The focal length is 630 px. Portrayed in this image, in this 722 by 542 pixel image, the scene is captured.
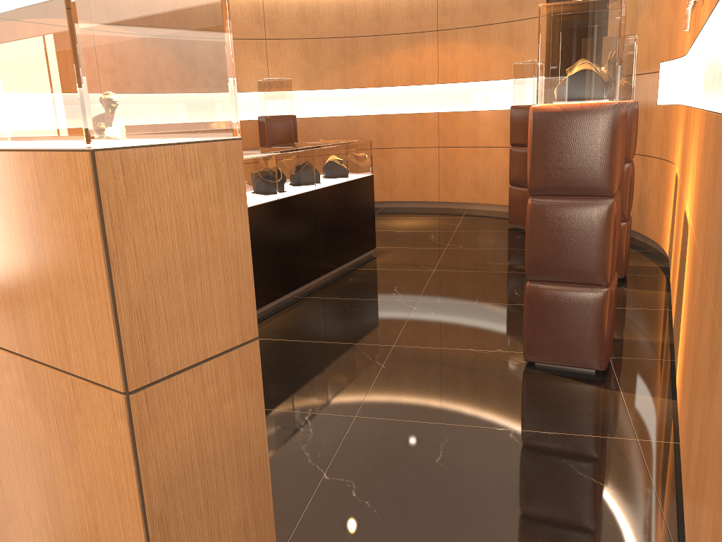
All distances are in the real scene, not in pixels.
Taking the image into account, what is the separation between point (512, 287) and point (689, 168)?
2.06m

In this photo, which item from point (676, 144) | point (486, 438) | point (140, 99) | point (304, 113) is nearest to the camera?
point (140, 99)

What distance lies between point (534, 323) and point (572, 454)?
0.98 metres

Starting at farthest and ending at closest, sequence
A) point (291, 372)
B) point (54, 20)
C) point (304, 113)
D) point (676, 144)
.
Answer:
point (304, 113), point (676, 144), point (291, 372), point (54, 20)

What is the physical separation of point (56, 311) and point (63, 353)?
0.34ft

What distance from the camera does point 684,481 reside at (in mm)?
2228

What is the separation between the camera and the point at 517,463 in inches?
107

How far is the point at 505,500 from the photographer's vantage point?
2.45m

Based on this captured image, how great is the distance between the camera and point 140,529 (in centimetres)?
143

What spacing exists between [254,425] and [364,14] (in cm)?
875

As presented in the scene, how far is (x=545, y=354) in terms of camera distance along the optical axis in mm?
3616

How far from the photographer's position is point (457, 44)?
8992 millimetres

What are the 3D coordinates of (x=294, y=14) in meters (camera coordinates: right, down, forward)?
(-0.99, -3.80, 9.28)

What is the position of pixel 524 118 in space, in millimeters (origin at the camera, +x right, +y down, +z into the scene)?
(1951, -1808, 7441)

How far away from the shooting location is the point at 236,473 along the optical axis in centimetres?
164

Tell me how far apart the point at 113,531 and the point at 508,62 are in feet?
27.3

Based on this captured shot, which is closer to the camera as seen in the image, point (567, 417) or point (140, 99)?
point (140, 99)

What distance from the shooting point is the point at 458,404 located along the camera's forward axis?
3265mm

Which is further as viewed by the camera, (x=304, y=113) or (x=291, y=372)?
(x=304, y=113)

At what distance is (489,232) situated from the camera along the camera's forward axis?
303 inches

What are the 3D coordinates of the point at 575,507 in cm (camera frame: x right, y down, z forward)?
(82, 91, 239)

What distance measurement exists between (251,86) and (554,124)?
22.6ft

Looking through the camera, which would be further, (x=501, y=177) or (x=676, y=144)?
(x=501, y=177)
